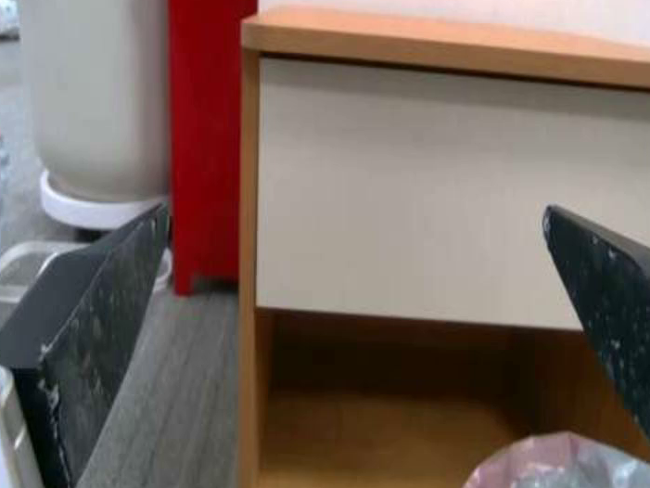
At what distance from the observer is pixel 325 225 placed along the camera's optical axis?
1.098 feet

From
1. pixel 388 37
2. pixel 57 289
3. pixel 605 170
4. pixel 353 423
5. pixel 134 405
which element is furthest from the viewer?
pixel 134 405

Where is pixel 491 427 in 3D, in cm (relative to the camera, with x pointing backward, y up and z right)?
(-60.3, -17.8, 21.6)

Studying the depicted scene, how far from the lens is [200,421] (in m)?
0.67

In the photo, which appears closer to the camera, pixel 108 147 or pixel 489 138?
pixel 489 138

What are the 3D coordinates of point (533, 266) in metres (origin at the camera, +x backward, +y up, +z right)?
(-0.350, -0.013, 0.158)

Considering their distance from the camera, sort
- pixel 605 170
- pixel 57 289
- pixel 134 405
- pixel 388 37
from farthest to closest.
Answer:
pixel 134 405, pixel 605 170, pixel 388 37, pixel 57 289

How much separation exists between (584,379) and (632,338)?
522mm

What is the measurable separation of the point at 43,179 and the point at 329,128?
94.0 centimetres

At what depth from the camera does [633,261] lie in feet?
0.30

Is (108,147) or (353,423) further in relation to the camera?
(108,147)

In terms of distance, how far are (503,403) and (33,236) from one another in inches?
40.11

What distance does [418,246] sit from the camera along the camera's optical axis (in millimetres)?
342

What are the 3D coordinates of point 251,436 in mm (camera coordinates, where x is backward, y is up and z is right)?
(-406, -127, -65)

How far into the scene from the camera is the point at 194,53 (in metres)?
0.78

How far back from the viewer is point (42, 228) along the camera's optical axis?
1.06 m

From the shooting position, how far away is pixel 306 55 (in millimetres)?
294

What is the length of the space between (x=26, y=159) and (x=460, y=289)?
1.54 metres

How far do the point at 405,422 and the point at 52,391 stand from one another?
1.850 ft

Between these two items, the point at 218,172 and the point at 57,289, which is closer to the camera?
the point at 57,289

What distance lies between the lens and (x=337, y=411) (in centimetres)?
59.9

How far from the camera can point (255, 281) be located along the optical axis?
1.156ft
